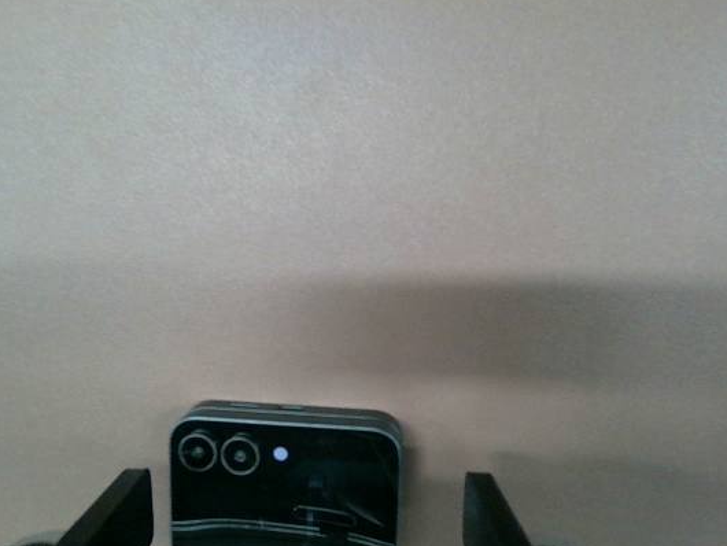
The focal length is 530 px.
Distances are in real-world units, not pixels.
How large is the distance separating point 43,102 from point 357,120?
10.0 cm

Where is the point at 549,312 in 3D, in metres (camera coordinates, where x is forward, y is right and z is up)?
(0.161, 0.056, -0.012)

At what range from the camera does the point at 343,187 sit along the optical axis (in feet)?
0.531

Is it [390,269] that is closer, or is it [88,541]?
[88,541]

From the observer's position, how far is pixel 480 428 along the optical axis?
6.56 inches

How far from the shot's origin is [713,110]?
0.152 meters

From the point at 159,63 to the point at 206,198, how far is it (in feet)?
0.141

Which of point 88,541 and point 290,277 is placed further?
point 290,277

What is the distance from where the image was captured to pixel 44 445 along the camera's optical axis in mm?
179

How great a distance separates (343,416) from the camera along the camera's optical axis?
161 mm

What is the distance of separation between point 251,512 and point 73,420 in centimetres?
7.2

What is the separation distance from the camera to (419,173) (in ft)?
0.524

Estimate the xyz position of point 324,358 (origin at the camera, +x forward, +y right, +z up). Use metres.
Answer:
(0.168, -0.012, -0.027)

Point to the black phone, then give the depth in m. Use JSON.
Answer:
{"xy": [285, 511], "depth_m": 0.156}

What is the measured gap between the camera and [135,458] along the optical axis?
177 millimetres

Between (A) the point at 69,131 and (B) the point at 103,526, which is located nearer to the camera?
(B) the point at 103,526

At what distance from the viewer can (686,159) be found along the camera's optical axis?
0.154 m

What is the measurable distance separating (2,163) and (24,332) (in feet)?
0.184
